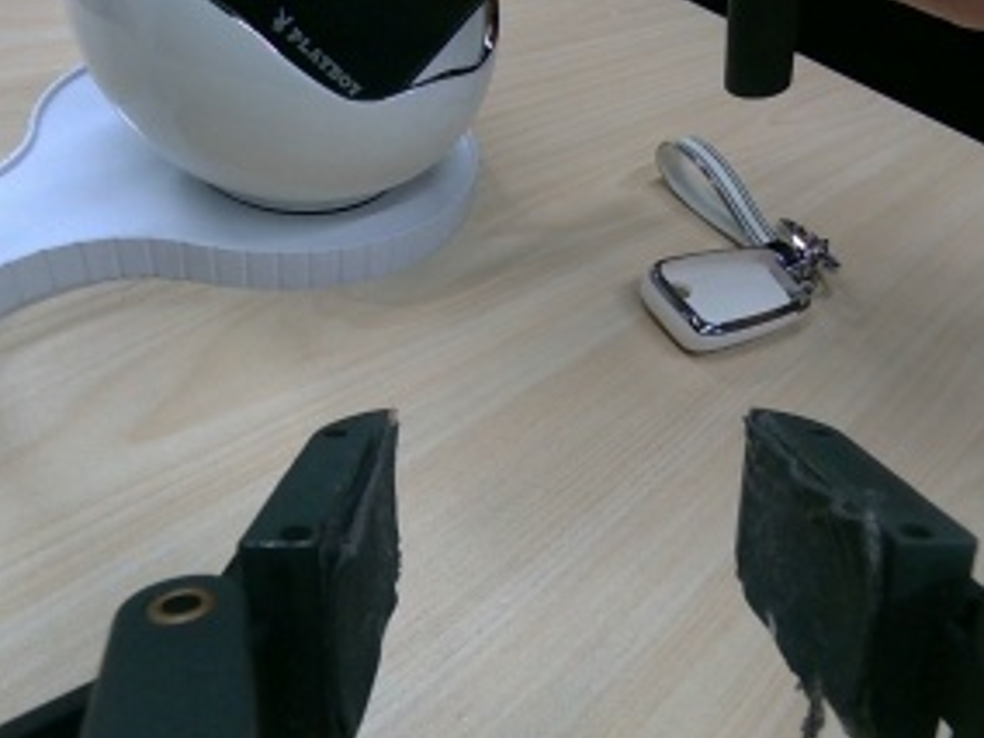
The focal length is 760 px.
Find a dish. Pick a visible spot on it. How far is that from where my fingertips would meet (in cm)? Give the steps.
Where the fingertips would meet: pixel (573, 462), depth ≈ 11.4 cm
Dish: pixel (278, 116), depth ≈ 21.2 cm
Ahead = object depth − fingertip depth = 21.2 − 11.4 = 9.8 cm
Right of the fingertips ≈ -7.5 cm
Down from the fingertips ≈ -9.2 cm
Total distance = √(ahead² + right² + down²) = √(9.8² + (-7.5)² + (-9.2)²) = 15.4 cm
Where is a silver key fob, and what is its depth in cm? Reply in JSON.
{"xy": [725, 292], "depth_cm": 28.1}
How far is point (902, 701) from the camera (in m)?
0.074
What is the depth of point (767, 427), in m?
0.098
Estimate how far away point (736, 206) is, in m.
0.330
